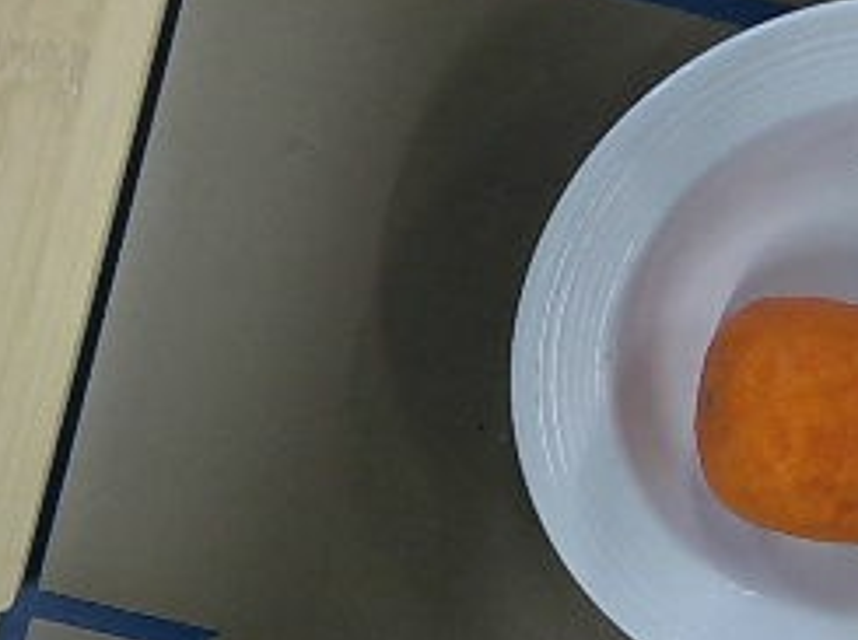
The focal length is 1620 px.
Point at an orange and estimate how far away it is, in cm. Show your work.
Position in the image: (828, 396)
Edges: (829, 302), (829, 540)
Span in pixels = 540 - 302 = 238 px
Physical span ~ 6.8 cm
Depth = focal length * physical span / span in pixels = 1620 * 6.8 / 238 = 46.3 cm
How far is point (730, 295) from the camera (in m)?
0.496
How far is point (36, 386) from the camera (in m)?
0.495
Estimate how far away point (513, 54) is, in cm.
48.6
